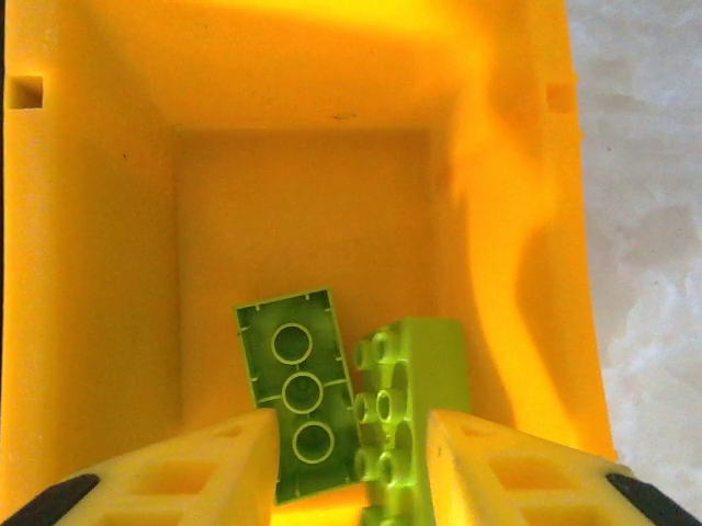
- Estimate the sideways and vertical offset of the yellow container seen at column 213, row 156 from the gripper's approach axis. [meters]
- left by 0.052 meters / up by 0.040 meters
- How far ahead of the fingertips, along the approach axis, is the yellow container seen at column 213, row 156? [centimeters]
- 9.5 centimeters
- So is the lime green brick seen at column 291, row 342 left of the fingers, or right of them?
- left
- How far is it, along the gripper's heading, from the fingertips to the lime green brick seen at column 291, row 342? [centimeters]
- 4.7 centimeters
